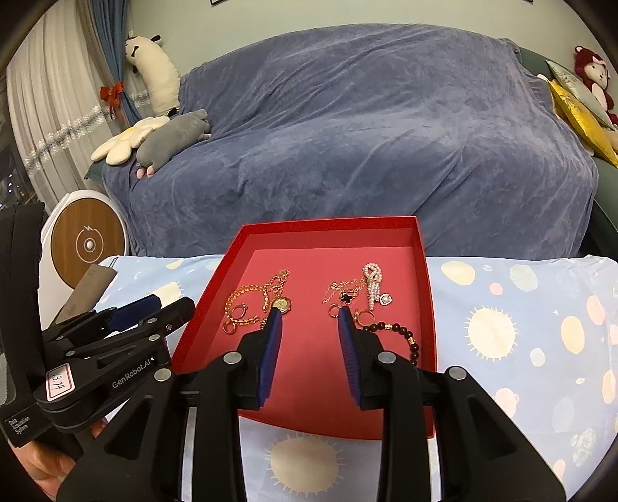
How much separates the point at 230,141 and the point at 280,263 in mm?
804

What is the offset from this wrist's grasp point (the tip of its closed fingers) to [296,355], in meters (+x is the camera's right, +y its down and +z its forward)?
(-0.014, 0.071, 0.100)

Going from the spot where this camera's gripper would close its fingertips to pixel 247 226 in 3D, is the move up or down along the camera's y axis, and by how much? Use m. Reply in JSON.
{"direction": "up", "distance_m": 0.071}

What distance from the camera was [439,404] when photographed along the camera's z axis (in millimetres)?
61

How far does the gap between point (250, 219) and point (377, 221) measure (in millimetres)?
601

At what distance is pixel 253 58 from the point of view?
956mm

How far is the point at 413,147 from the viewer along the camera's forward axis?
575 mm

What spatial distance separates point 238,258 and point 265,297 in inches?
2.90

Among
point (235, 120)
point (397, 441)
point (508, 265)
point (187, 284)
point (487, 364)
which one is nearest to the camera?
point (397, 441)

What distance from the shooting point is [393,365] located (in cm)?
7.3

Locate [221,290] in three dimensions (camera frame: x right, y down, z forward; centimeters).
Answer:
(-11.0, 4.9, 28.2)

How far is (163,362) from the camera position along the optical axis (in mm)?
99

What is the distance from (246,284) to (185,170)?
2.385 feet

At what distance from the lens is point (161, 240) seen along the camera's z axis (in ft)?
3.21

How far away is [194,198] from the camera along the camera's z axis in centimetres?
81.4

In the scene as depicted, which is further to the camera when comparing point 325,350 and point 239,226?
point 239,226

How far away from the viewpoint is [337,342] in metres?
0.23

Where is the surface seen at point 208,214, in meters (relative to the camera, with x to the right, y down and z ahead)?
(-0.380, -0.139, 0.836)

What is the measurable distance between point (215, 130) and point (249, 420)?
1316 mm

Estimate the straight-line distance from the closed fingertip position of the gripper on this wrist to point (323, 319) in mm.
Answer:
131

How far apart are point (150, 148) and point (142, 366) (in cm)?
115.6

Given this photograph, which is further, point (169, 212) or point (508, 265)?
point (169, 212)

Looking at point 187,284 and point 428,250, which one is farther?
point 428,250

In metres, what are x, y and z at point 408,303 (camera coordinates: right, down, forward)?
(0.108, 0.057, 0.240)

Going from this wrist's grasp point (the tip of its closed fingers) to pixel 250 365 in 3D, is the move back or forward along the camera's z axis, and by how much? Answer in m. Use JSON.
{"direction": "back", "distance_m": 0.051}

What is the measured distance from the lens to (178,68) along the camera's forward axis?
1.13 m

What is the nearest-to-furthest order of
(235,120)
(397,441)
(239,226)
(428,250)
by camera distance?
(397,441)
(428,250)
(239,226)
(235,120)
